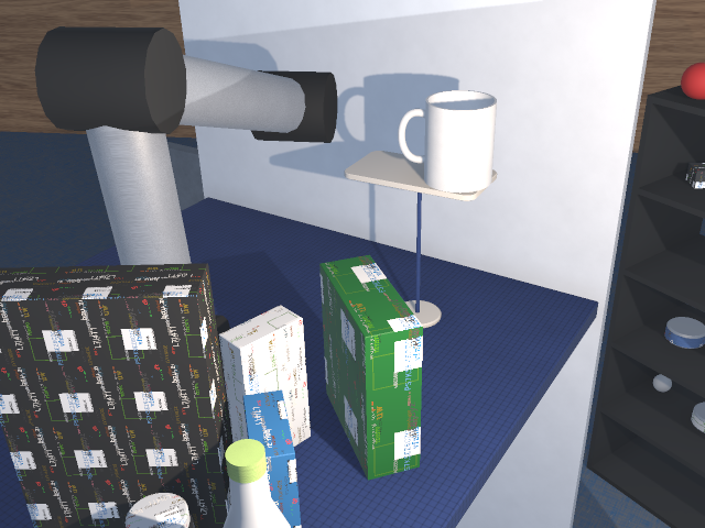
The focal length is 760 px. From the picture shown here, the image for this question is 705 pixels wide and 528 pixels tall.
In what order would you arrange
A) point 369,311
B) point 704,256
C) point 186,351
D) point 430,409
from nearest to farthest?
point 186,351 → point 369,311 → point 430,409 → point 704,256

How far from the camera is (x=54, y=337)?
658mm

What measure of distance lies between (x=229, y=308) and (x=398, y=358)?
46.9 centimetres

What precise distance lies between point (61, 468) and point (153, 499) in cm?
10.0

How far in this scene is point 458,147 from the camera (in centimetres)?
94.9

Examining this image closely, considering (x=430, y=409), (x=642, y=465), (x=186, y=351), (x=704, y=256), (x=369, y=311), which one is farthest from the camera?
(x=642, y=465)

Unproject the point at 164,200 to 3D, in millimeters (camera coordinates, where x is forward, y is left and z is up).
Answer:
(748, 185, 62)

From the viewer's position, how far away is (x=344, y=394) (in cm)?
90.1

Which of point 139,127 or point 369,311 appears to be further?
point 369,311

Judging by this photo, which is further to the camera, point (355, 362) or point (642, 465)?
point (642, 465)

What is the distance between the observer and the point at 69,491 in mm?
746

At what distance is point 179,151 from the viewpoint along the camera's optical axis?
2.39m

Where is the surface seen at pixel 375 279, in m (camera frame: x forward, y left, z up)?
(0.869, -0.026, -0.018)

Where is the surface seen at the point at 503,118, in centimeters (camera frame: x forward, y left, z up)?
(114.2, -22.8, 22.0)

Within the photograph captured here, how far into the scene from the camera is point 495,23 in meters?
1.09

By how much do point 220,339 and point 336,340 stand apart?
0.14 meters

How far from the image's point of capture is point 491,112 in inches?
37.17

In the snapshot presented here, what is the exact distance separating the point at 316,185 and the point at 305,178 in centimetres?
2.6

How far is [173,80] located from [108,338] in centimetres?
24.4

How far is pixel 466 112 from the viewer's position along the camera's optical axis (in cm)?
92.7

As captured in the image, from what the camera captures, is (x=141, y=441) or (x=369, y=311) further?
(x=369, y=311)

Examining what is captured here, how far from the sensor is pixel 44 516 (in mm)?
763

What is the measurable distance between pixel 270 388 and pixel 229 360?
60mm
